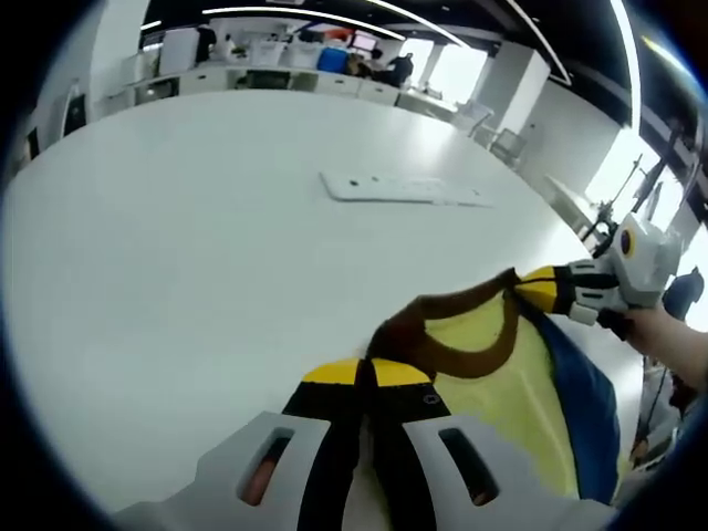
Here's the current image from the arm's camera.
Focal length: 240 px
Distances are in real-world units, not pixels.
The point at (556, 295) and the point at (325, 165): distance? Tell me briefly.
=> About 29.0 cm.
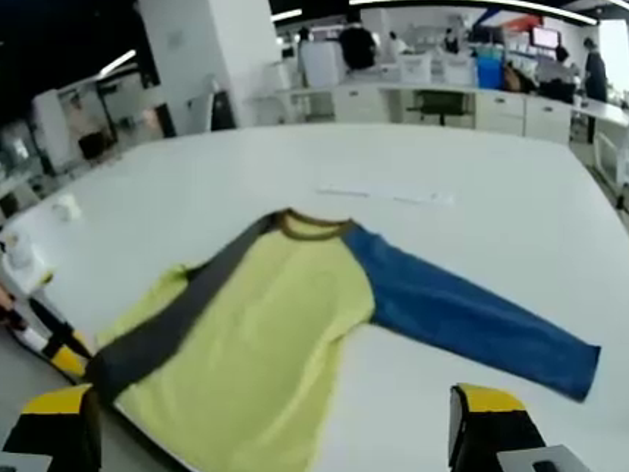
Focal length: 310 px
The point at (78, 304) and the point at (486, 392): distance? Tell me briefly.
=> About 63.0 cm.
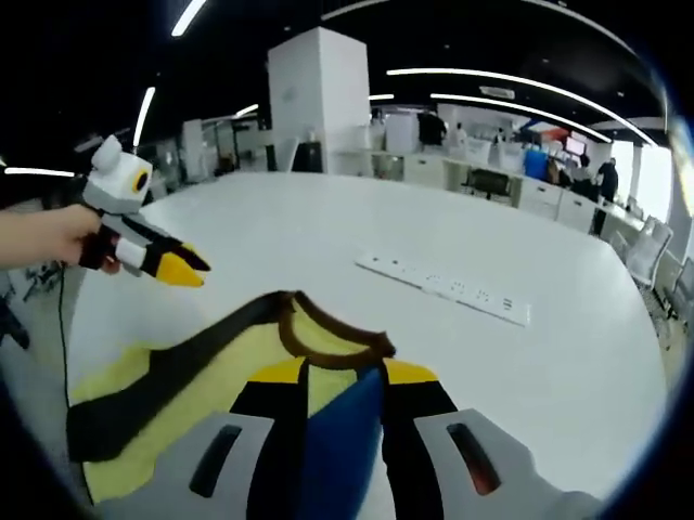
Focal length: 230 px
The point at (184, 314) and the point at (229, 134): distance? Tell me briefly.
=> About 807.7 cm.
